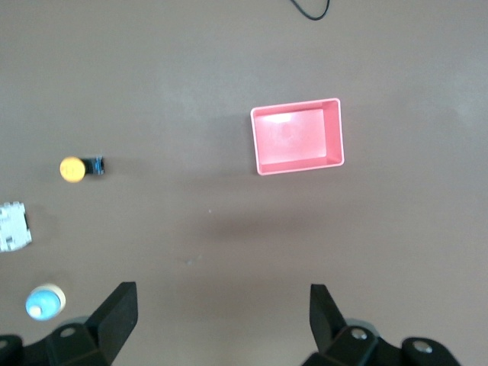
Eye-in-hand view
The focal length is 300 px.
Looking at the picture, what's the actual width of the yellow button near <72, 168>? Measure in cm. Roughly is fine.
4 centimeters.
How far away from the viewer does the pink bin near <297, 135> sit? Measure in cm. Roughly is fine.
54 centimeters.
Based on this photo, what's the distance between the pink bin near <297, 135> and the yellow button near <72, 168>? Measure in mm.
385 millimeters.
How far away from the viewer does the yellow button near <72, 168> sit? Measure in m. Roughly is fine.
0.47 meters.
